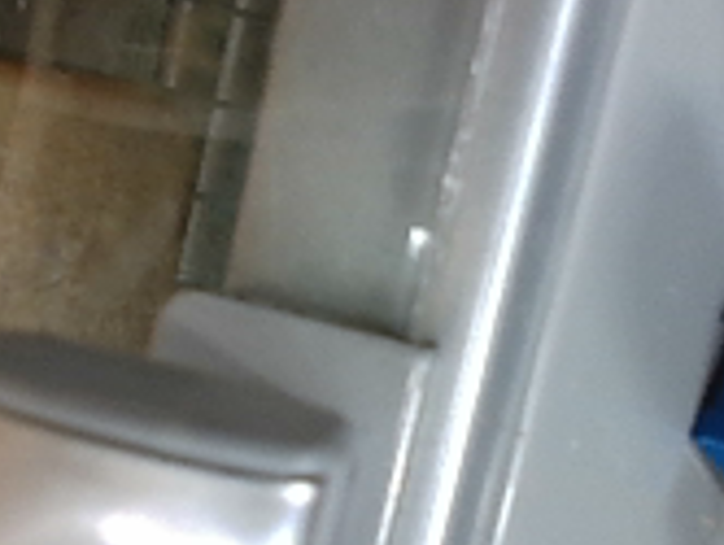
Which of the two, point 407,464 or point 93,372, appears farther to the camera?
point 407,464

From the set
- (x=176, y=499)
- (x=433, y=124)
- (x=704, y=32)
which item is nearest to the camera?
(x=176, y=499)

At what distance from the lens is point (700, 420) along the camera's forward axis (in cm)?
17.2

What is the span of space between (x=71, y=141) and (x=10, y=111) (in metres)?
0.014

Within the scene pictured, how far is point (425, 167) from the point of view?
0.362 ft

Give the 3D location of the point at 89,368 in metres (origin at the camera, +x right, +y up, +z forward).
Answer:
(-0.015, -0.005, 0.073)

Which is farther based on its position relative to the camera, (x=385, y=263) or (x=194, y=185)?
(x=194, y=185)

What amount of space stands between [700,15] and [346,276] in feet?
0.151

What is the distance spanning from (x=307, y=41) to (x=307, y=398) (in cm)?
3.0

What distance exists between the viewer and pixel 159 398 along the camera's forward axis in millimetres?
71

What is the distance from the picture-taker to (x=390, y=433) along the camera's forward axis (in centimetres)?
11.4

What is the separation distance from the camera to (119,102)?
21.4 centimetres

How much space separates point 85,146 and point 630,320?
0.104 meters

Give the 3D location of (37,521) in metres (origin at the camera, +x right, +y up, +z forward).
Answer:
(-0.017, -0.013, 0.068)

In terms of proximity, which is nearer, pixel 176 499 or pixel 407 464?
pixel 176 499

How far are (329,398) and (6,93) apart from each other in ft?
0.325

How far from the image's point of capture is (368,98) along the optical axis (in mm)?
110

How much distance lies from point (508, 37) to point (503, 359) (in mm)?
28

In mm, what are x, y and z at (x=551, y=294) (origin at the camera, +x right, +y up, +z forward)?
(17, -2, 118)

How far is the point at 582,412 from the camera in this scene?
0.434 ft

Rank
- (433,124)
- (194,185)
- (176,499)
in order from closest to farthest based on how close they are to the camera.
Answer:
(176,499), (433,124), (194,185)

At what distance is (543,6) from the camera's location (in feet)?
0.353

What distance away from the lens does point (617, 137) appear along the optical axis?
0.120 m
